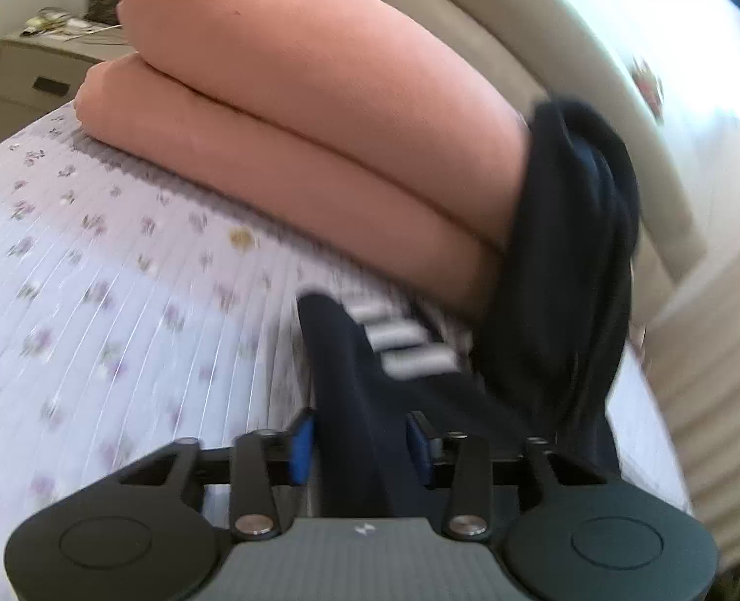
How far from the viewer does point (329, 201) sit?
0.862 ft

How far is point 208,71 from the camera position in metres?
0.187

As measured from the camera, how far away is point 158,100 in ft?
0.646

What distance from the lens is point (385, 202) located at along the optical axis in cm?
26.9

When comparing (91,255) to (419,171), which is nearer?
(91,255)

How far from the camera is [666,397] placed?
1393 millimetres

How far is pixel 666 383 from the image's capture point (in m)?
1.424

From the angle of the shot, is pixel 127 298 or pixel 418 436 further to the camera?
pixel 127 298

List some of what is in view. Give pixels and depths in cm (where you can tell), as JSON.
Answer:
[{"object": "floral quilted bedspread", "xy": [94, 296], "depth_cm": 14.7}, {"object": "nightstand", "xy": [26, 76]}]

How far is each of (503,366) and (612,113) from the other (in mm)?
924

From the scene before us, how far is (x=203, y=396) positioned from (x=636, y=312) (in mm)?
1617

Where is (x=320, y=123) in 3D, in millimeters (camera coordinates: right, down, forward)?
(-32, -119, 223)

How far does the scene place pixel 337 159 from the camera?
0.248 meters

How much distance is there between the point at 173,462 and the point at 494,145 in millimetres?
280

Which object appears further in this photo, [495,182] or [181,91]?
[495,182]

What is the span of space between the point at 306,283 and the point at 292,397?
9.5 centimetres

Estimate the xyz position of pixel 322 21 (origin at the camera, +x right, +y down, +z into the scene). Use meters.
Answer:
(-0.029, -0.180, 0.183)

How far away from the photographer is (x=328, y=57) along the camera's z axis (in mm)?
195
